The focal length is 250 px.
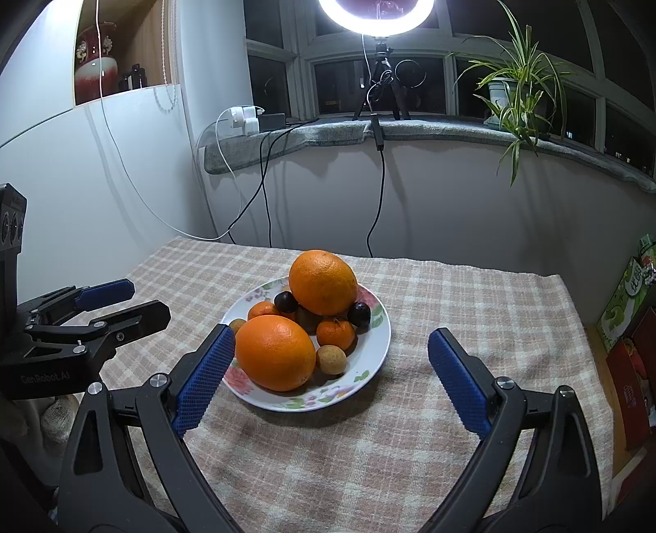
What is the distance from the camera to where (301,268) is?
0.780 ft

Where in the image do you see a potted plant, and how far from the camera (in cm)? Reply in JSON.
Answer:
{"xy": [516, 94], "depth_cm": 23.3}

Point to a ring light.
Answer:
[375,16]

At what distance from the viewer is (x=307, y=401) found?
17.9 centimetres

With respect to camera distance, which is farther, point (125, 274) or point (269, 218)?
point (269, 218)

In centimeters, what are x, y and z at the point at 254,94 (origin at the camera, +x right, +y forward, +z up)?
(-31.0, 84.5, 67.4)

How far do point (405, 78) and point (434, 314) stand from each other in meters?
1.122

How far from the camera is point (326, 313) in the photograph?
23.9 centimetres

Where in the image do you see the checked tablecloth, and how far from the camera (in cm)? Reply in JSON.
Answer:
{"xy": [471, 311], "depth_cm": 26.8}

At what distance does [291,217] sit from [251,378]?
44.5cm

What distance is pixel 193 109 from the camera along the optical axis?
518 millimetres

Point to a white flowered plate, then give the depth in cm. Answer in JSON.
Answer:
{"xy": [375, 349], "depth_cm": 21.7}

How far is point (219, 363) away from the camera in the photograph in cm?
9.4

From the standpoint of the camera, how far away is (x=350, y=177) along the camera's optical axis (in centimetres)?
48.5

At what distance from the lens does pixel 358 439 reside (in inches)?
6.51

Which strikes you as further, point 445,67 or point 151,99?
point 445,67

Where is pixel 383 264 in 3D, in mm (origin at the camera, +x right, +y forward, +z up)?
(81, 372, -7)

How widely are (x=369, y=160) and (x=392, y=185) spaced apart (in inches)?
2.55

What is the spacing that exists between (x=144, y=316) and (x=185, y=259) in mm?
380

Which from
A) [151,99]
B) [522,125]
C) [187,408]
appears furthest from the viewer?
[151,99]

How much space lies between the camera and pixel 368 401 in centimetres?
19.7
